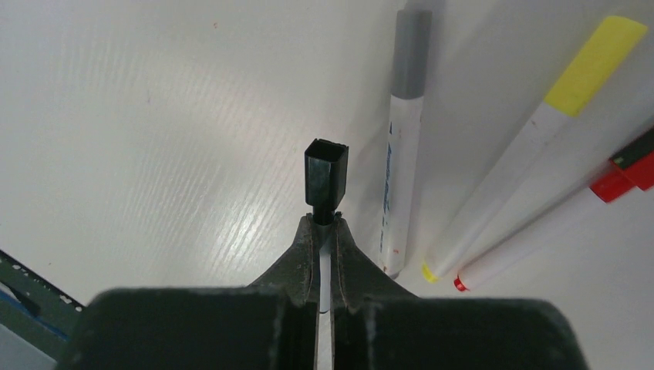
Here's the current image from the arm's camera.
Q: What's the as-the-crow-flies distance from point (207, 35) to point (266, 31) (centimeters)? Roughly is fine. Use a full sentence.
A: Point (207, 35) and point (266, 31) are 3cm apart.
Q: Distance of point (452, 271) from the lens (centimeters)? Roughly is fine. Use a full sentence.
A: Point (452, 271) sits 16cm from the camera.
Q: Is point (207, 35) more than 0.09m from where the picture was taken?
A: Yes
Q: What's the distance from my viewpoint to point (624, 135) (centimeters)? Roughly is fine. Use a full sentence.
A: The camera is separated from point (624, 135) by 12cm.
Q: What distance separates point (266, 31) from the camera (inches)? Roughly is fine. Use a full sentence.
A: The range from the camera to point (266, 31) is 5in.
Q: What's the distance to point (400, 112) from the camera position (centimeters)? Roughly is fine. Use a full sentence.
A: In this image, the depth of point (400, 112) is roughly 13cm.
